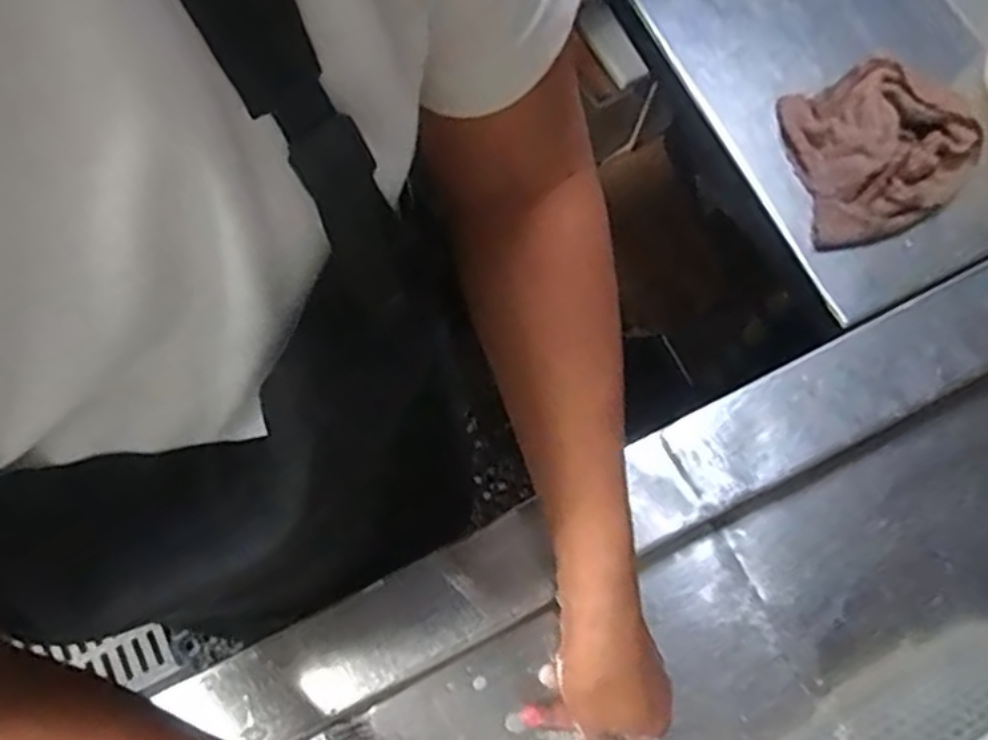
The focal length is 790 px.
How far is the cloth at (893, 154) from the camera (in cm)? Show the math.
Edge pixels: (801, 182), (968, 108)
True span ≈ 14.1 cm
Apparent span = √((968 - 801)² + (182 - 108)²) = 183 px
Distance from the camera = focal length × true span / apparent span = 790 × 14.1 / 183 = 60.9 cm
